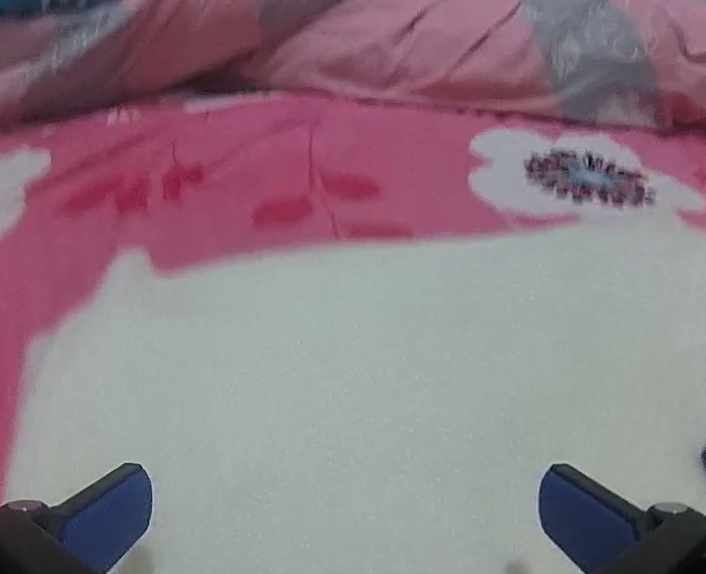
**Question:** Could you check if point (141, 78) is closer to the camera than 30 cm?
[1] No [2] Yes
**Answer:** [1]

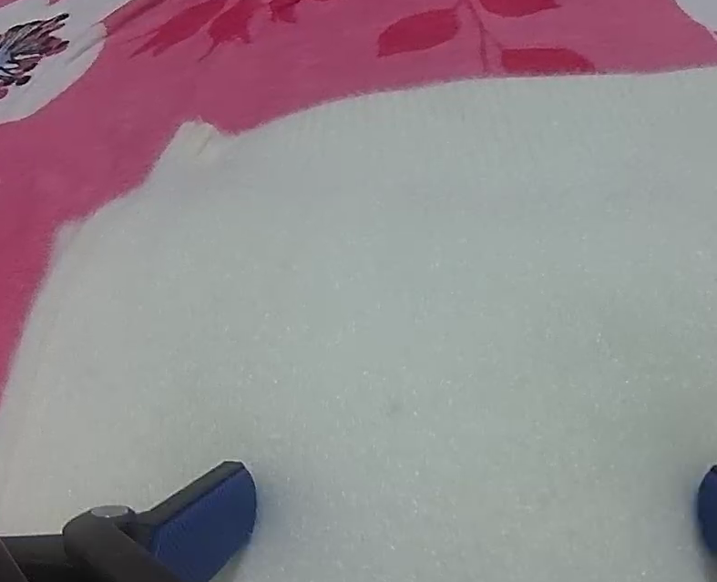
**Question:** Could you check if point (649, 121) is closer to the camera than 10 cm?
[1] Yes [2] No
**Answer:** [2]

